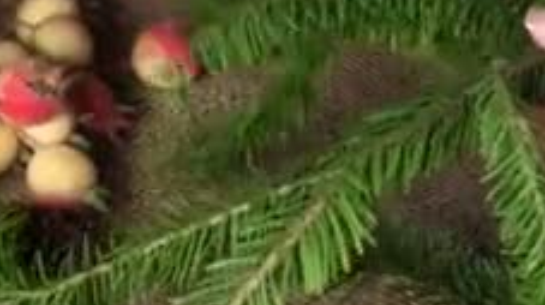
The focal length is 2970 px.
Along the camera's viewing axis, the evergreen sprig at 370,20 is 107.3 centimetres out.
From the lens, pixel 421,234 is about 119.3 centimetres away.
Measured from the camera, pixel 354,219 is 106.3 centimetres away.
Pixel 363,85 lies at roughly 129.4 centimetres from the camera.
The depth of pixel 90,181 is 125.6 centimetres.
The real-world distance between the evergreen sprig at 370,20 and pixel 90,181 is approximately 23.5 centimetres.
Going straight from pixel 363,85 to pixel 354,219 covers 23.8 centimetres.
